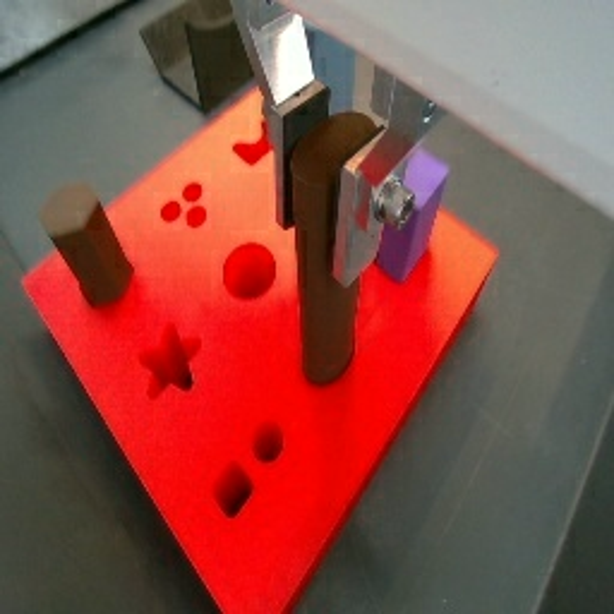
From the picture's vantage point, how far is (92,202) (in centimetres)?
20.8

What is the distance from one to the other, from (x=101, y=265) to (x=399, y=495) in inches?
8.23

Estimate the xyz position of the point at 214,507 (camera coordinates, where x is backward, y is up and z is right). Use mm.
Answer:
(-186, -74, -42)

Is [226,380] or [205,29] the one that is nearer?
[226,380]

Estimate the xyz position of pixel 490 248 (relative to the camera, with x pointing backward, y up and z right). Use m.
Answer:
(-0.251, 0.031, 0.128)

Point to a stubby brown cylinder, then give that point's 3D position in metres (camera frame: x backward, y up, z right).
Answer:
(85, 245), at (-0.209, 0.027, -0.121)

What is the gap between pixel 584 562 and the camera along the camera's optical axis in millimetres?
197

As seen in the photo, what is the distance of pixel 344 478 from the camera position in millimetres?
190

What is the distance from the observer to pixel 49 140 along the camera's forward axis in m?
0.40

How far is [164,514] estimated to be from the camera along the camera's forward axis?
184 millimetres

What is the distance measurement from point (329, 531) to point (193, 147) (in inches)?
9.47

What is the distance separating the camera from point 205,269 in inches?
9.84

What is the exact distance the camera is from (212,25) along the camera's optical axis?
0.37 m

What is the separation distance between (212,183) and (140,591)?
204 millimetres

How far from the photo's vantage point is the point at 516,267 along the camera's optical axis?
305 mm

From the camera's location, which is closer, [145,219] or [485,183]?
[145,219]

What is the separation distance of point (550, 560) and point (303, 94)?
0.767 ft

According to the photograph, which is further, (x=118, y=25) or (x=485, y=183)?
(x=118, y=25)
